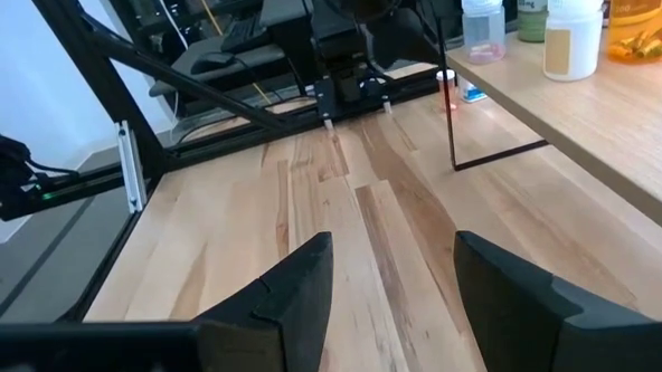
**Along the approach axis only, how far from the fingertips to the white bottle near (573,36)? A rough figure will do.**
About 0.16 meters

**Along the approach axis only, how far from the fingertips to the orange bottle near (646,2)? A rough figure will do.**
About 0.17 meters

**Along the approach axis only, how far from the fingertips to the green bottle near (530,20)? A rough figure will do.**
About 0.24 meters

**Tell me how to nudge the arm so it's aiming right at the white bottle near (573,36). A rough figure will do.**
0.13 meters to the right, then 0.06 meters up

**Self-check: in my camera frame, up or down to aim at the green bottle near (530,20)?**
Up

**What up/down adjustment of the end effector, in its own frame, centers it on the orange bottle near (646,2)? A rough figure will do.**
0.09 meters up

